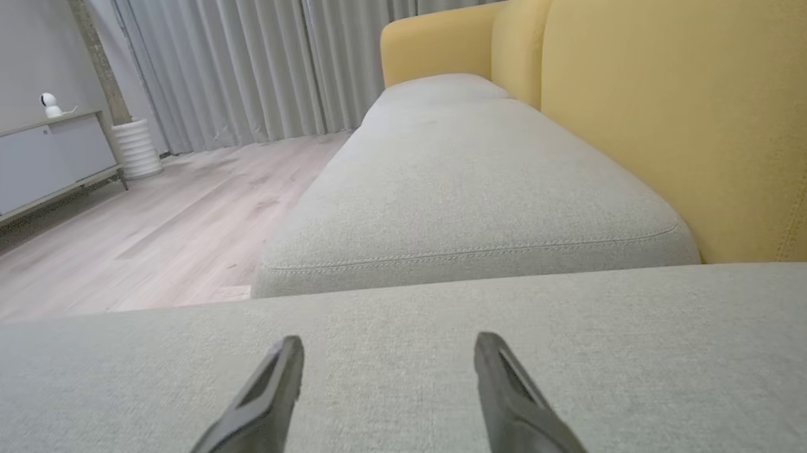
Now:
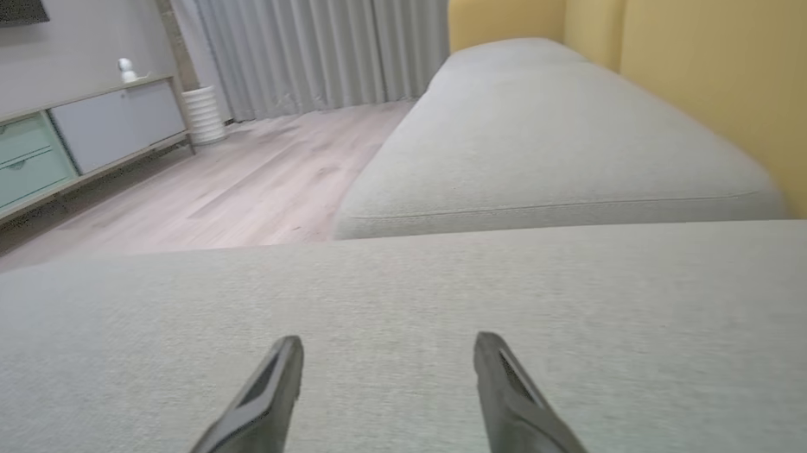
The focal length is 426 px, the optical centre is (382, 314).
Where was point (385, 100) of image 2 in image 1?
[325, 132]
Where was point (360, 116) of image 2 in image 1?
[300, 148]
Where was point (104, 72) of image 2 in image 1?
[24, 107]
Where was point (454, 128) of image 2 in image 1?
[379, 170]
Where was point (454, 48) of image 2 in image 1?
[388, 84]
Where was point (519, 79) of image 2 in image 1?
[445, 117]
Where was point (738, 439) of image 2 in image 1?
out of view
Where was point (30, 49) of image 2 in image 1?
out of view
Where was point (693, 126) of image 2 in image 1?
[604, 165]
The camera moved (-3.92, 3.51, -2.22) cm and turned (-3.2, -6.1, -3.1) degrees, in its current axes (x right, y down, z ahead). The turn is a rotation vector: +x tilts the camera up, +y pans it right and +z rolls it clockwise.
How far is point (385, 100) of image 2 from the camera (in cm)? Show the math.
Match in image 1: (325, 132)
Lens distortion: small
With the camera's turn undone = (325, 132) rotated by (3.2, 6.1, 3.1) degrees = (381, 103)
Shift in x = 381 - 385 = -4 px, too small to triangulate
Depth ~ 346.5 cm
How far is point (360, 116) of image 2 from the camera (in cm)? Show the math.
Match in image 1: (300, 148)
Lens distortion: small
With the camera's turn undone = (300, 148) rotated by (3.2, 6.1, 3.1) degrees = (355, 119)
Shift in x = 355 - 360 = -5 px, too small to triangulate
Depth ~ 303.2 cm
